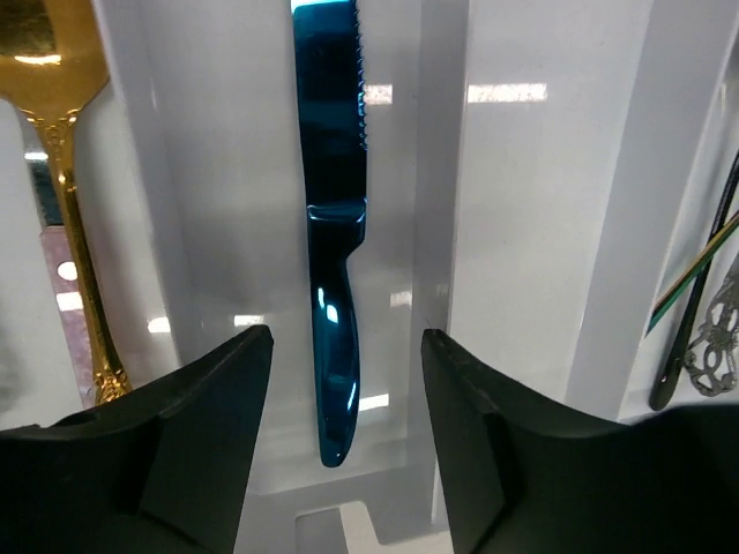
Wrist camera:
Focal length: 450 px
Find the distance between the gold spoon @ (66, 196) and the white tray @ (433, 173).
10.8cm
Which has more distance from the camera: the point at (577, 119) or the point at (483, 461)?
The point at (577, 119)
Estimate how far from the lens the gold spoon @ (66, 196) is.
12.0cm
